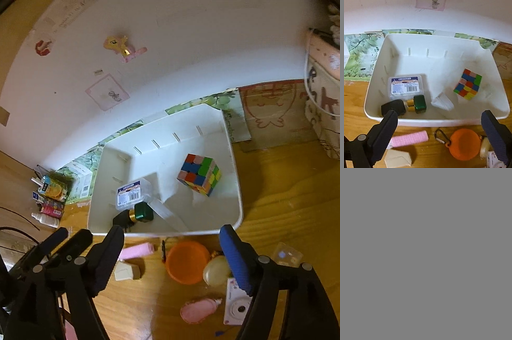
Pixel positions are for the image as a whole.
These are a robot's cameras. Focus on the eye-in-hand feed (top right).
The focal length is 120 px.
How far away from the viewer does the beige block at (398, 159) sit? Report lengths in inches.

8.0 inches.

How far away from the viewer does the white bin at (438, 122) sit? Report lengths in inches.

8.4 inches.

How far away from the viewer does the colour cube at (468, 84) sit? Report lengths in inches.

11.7 inches.

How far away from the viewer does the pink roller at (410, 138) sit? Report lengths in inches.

9.3 inches.

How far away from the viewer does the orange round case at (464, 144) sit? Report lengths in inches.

8.8 inches.

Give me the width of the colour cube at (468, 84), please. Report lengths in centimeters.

5.4 centimeters.

